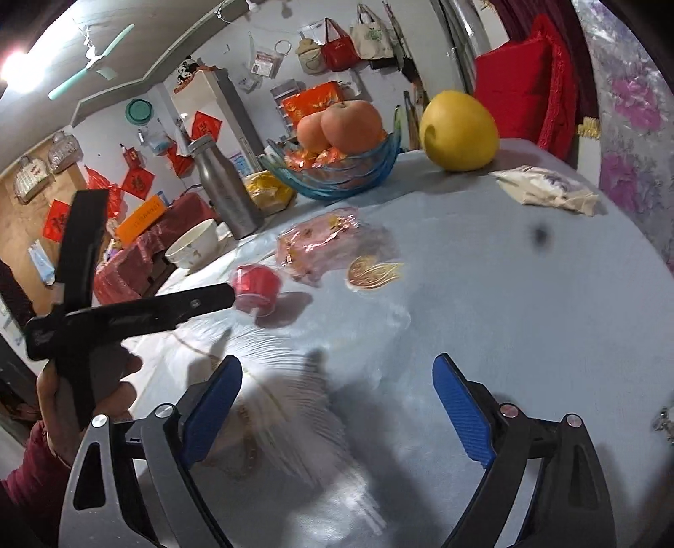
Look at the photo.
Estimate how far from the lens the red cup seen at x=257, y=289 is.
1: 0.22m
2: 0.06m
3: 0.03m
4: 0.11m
1
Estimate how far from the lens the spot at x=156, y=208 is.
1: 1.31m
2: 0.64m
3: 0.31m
1
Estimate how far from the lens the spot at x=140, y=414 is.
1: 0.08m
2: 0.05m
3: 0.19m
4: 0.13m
3
